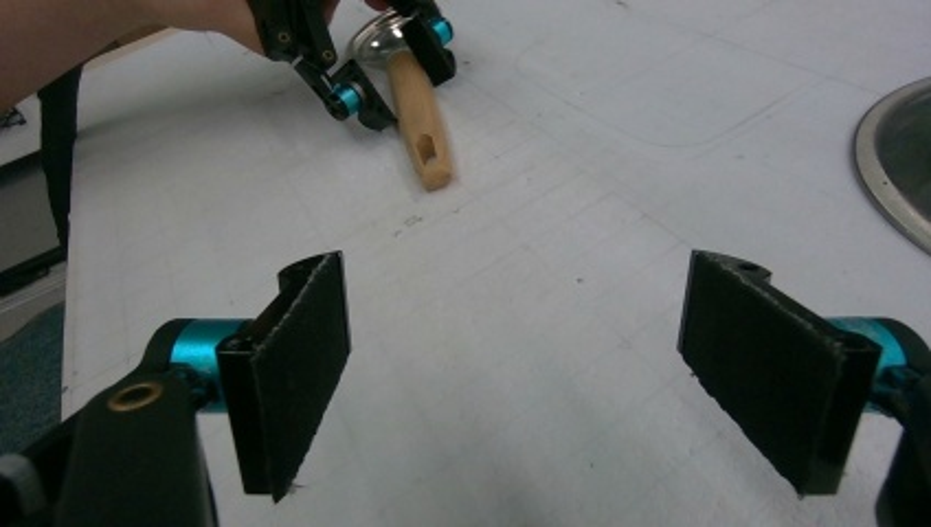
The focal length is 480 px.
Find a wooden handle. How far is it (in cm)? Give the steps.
Position in the image: (422, 126)
Opposite edges: (400, 125), (438, 114)
Span in pixels = sqrt((438 - 400)^2 + (125 - 114)^2) = 40 px
Physical span ≈ 2.1 cm
Distance from the camera = focal length * physical span / span in pixels = 480 * 2.1 / 40 = 25.2 cm
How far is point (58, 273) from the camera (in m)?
1.336
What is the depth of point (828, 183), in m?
0.190
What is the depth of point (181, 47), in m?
0.448
